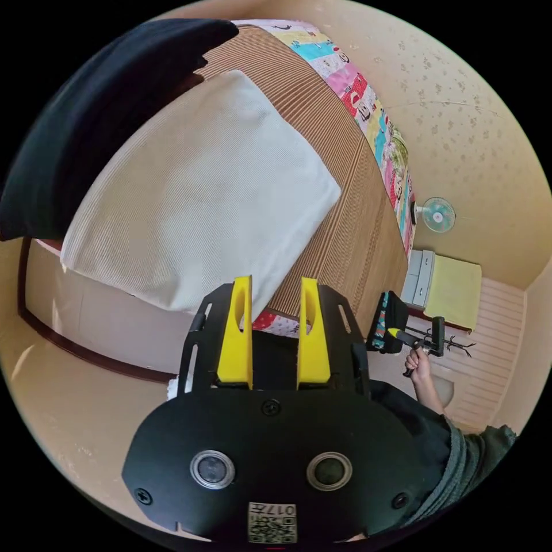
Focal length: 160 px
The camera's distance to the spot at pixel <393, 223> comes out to 0.735 meters.
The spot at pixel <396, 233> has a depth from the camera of 0.790 meters.
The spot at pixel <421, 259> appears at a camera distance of 1.715 meters.
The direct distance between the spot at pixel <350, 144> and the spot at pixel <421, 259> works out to 2.230 meters.
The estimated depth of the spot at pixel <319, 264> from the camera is 0.386 meters.
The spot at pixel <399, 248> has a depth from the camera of 0.885 meters.
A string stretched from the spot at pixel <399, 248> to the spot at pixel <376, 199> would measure 0.540 meters.
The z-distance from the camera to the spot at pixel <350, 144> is 0.370 meters.
